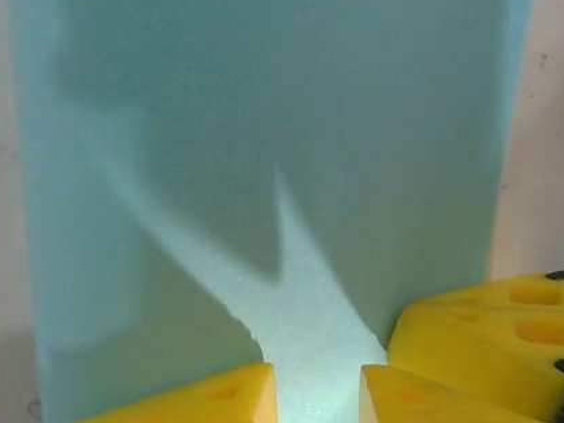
Less than 1.5 inches between the lens and the point at x=136, y=388? Write 1 for yes and 0 for no.
=> 0
what depth is the point at x=43, y=238 at
Measure in inches. Answer in a sentence.
=> The point at x=43, y=238 sits 3.1 inches from the camera.
What's the camera depth reading for the point at x=345, y=101? Measure in inches. Answer in a sentence.
=> Relative to the camera, the point at x=345, y=101 sits at a depth of 3.7 inches.
